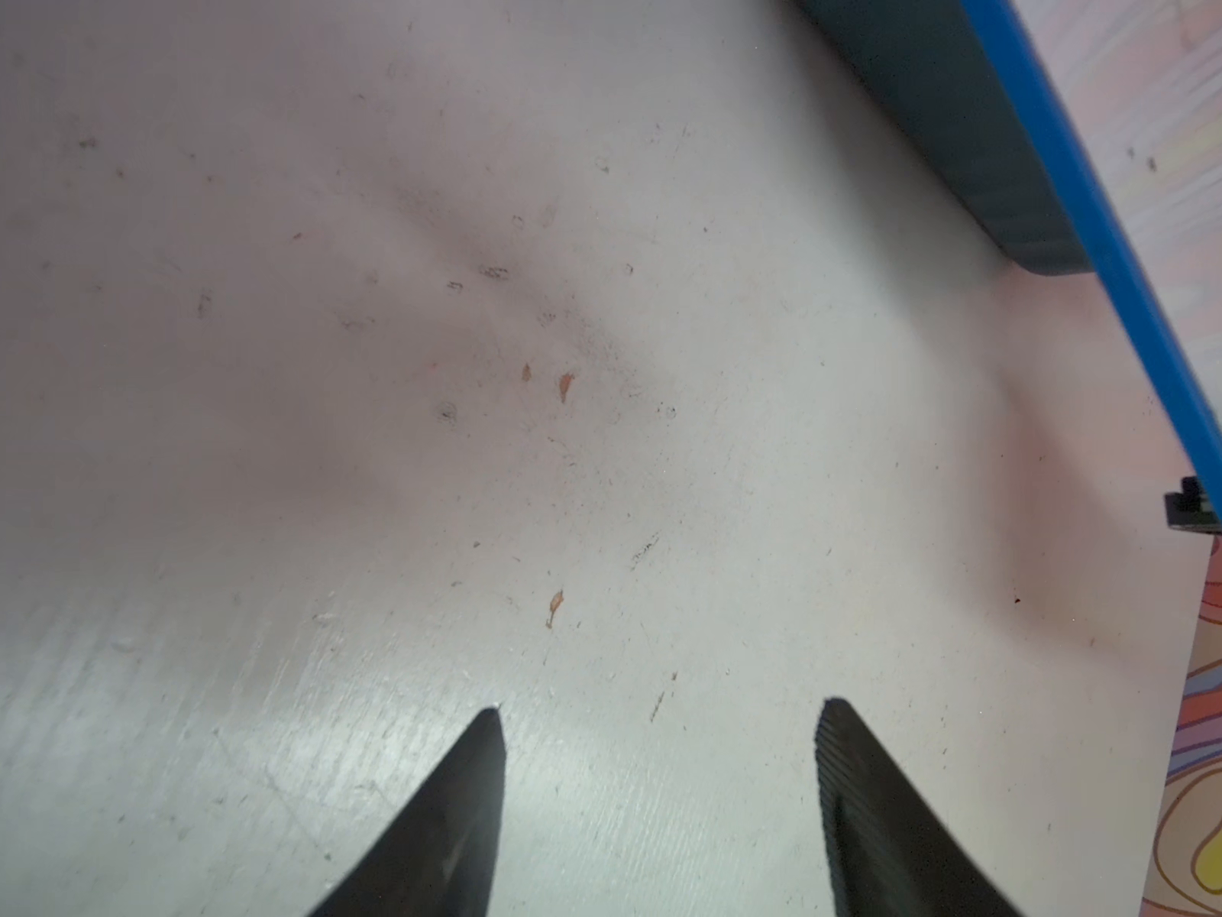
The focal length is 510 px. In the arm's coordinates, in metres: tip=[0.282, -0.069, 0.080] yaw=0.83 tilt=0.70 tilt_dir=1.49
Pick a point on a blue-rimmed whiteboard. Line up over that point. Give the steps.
Blue-rimmed whiteboard: at (1199, 112)
Going straight down, the gripper lands at: (516, 623)
Gap right in the image ≈ 0.146 m
Gap up in the image ≈ 0.129 m
Image right, in the arm's axes = (cos(yaw), sin(yaw)) = (cos(0.83), sin(0.83)) = (0.675, 0.738)
Image up, in the arm's axes = (-sin(yaw), cos(yaw)) = (-0.738, 0.675)
Move = gap right · image right + gap up · image up = 0.146 · (0.675, 0.738) + 0.129 · (-0.738, 0.675) = (0.003, 0.195) m
Goal = tip + move = (0.282, -0.069) + (0.003, 0.195) = (0.285, 0.126) m
Distance to move = √(0.003² + 0.195²) = 0.195 m
Lined up before moving (within 0.02 m)? 0.195 ≥ 0.02, so no
